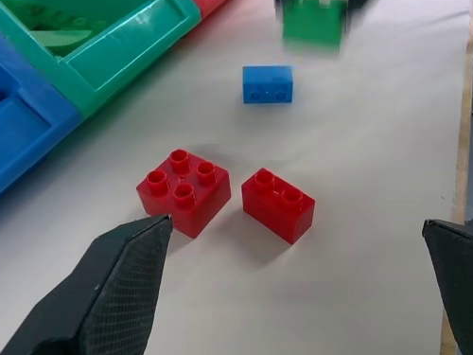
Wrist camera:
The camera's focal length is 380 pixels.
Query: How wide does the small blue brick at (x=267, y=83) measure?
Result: Approx. 3.3 cm.
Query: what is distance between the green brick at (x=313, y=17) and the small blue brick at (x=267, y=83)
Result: Approx. 4.8 cm.
